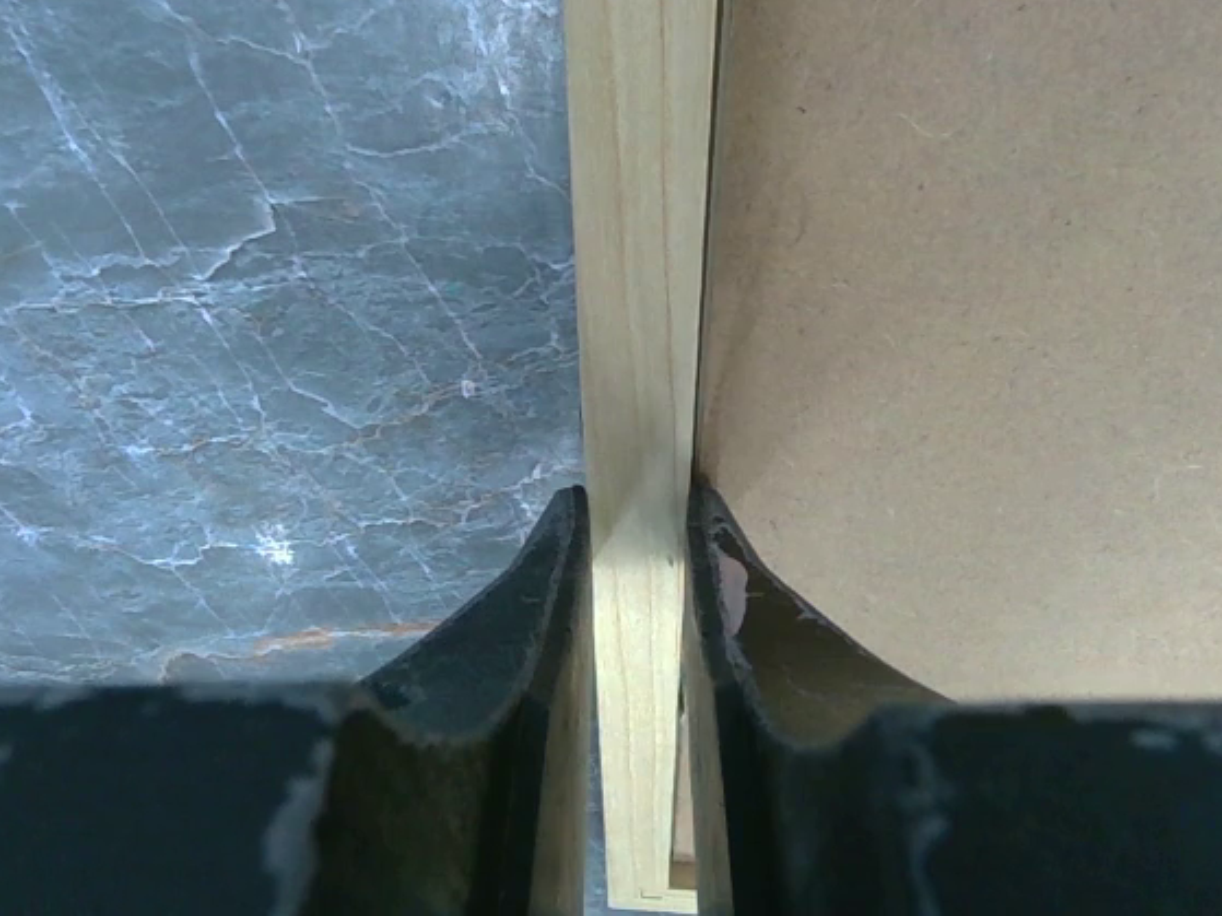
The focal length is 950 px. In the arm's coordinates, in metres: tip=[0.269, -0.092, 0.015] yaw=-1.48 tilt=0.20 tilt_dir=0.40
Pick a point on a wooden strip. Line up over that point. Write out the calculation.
Wooden strip: pixel (635, 239)
Going straight down, the gripper lands at: (641, 512)
Gap right in the image ≈ -0.001 m
Gap up in the image ≈ 0.049 m
Image right, in the arm's axes = (cos(yaw), sin(yaw)) = (cos(-1.48), sin(-1.48)) = (0.091, -0.996)
Image up, in the arm's axes = (-sin(yaw), cos(yaw)) = (0.996, 0.091)
Move = gap right * image right + gap up * image up = -0.001 * (0.091, -0.996) + 0.049 * (0.996, 0.091) = (0.049, 0.005) m
Target = tip + move = (0.269, -0.092) + (0.049, 0.005) = (0.318, -0.087) m
Length of the move = sqrt(0.049^2 + 0.005^2) = 0.049 m
Lined up already (within 0.02 m)? 0.049 >= 0.02, so no
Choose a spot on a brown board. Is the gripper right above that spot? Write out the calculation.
Brown board: pixel (1131, 433)
Going straight down, the gripper lands at: (641, 512)
Gap right in the image ≈ 0.070 m
Gap up in the image ≈ 0.019 m
Image right, in the arm's axes = (cos(yaw), sin(yaw)) = (cos(-1.48), sin(-1.48)) = (0.091, -0.996)
Image up, in the arm's axes = (-sin(yaw), cos(yaw)) = (0.996, 0.091)
Move = gap right * image right + gap up * image up = 0.070 * (0.091, -0.996) + 0.019 * (0.996, 0.091) = (0.025, -0.068) m
Target = tip + move = (0.269, -0.092) + (0.025, -0.068) = (0.294, -0.160) m
Length of the move = sqrt(0.025^2 + (-0.068)^2) = 0.072 m
Lined up (within 0.02 m)? 0.072 >= 0.02, so no
